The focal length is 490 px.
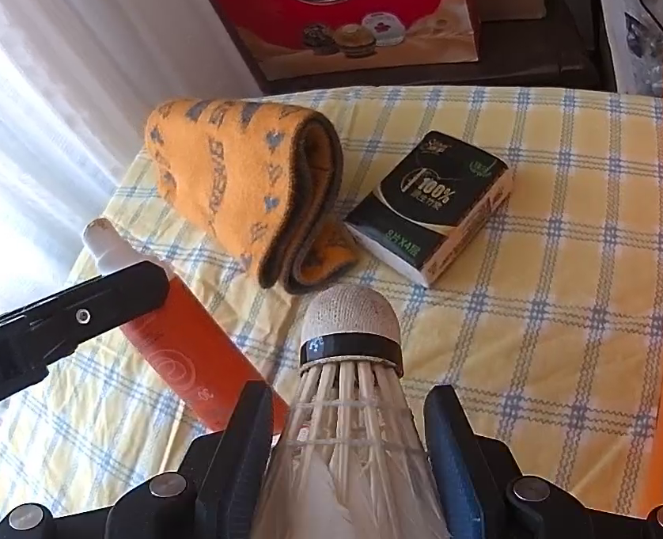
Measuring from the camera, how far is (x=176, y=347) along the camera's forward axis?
175 mm

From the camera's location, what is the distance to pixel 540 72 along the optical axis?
1.749ft

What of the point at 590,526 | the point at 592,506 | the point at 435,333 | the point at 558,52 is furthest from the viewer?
the point at 558,52

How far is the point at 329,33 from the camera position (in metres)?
0.594

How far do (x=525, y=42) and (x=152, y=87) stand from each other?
0.478 metres

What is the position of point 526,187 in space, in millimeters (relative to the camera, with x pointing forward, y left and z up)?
(244, -104, 44)

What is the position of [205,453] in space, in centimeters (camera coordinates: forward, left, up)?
(9.2, 2.6, -3.7)

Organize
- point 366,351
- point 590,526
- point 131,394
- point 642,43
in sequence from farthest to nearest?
point 642,43 → point 131,394 → point 366,351 → point 590,526

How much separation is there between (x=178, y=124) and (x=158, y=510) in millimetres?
239

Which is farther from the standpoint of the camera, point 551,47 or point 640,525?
point 551,47

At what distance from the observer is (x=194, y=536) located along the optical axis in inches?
2.81

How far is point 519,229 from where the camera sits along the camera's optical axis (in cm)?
23.3

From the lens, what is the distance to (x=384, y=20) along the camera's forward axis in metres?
0.555

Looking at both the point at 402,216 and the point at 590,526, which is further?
the point at 402,216

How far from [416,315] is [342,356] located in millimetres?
123

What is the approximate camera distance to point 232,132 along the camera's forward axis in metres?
0.241

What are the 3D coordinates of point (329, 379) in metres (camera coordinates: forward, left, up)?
(0.110, 0.001, -0.025)

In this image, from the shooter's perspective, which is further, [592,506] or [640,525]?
[592,506]

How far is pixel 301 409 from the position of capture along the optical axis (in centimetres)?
10.7

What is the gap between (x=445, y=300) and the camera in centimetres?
22.9

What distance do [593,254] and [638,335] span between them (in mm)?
47

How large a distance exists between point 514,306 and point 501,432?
0.059 metres

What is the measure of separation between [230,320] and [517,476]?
207 millimetres
